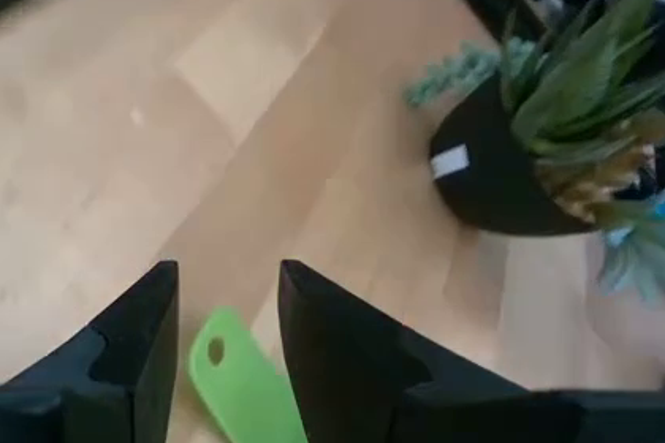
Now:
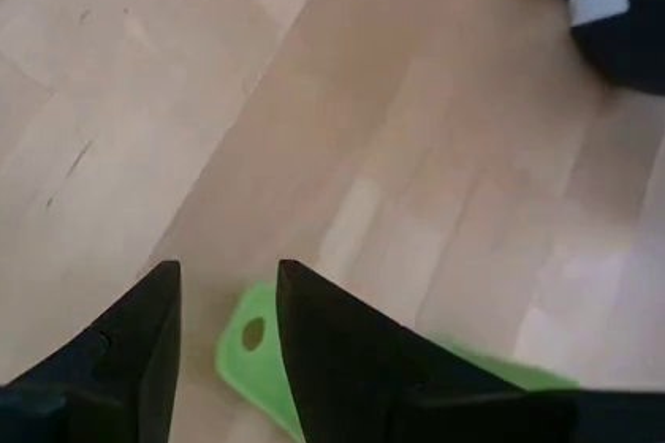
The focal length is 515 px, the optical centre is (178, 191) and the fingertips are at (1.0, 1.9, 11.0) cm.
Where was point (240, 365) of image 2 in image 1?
[208, 377]
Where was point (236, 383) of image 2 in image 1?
[205, 394]
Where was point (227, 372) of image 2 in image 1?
[198, 382]
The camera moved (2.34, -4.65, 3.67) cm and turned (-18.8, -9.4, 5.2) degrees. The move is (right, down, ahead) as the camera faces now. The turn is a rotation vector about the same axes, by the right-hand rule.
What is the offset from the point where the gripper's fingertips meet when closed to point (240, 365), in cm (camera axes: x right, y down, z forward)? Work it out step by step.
Match in image 1: (208, 377)
Lens distortion: small
With the camera's turn undone = (208, 377) rotated by (18.8, 9.4, -5.2) degrees = (299, 196)
Shift in y = 196 - 365 = -169 px
Pixels from centre = 196 - 191 = 5 px
Depth = (focal length * move down - pixels from centre * move ahead) / shift = (515 * (-4.65) - 5 * 3.67) / (-169) = (-2394.75 - 18.35) / (-169) = -2413.1 / (-169) = 14.3 cm
Right of the camera = (x - centre x) * depth / focal length = (240 - 178) * 14.3 / 515 = 1.7 cm
Down from the camera = (y - centre y) * depth / focal length = (365 - 191) * 14.3 / 515 = 4.8 cm
Offset = (right, down, depth) - fingertips = (1.7, 4.8, 14.3) - (1.0, 1.9, 11.0) = (0.7, 2.9, 3.3) cm
Between the fingers? no
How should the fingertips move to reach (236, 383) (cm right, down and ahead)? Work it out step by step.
Match in image 1: (205, 394)
Lens distortion: small
With the camera's turn undone = (205, 394) rotated by (18.8, 9.4, -5.2) degrees = (297, 211)
Shift in y = 211 - 383 = -172 px
Pixels from centre = 211 - 191 = 20 px
Depth = (focal length * move down - pixels from centre * move ahead) / shift = (515 * (-4.65) - 20 * 3.67) / (-172) = (-2394.75 - 73.4) / (-172) = -2468.15 / (-172) = 14.3 cm
Right of the camera = (x - centre x) * depth / focal length = (236 - 178) * 14.3 / 515 = 1.6 cm
Down from the camera = (y - centre y) * depth / focal length = (383 - 191) * 14.3 / 515 = 5.3 cm
Offset = (right, down, depth) - fingertips = (1.6, 5.3, 14.3) - (1.0, 1.9, 11.0) = (0.6, 3.4, 3.3) cm
Between the fingers? no
